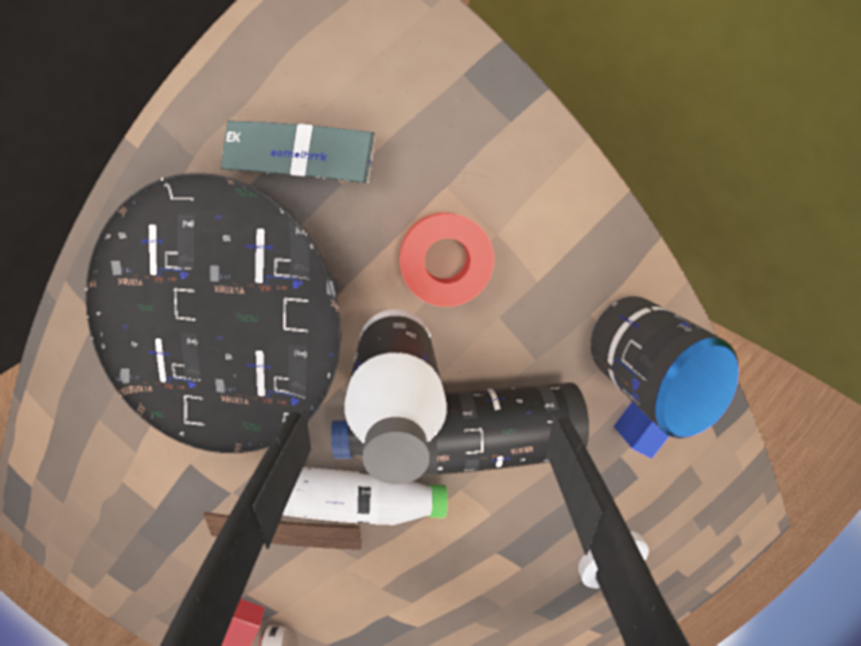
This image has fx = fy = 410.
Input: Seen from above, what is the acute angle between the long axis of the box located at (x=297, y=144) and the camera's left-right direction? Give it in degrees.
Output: 10°.
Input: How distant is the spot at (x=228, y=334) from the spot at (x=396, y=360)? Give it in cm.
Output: 16.0 cm.
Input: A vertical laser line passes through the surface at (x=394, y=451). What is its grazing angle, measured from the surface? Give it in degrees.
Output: 90°.
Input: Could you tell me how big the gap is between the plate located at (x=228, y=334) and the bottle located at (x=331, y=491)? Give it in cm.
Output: 2.6 cm.
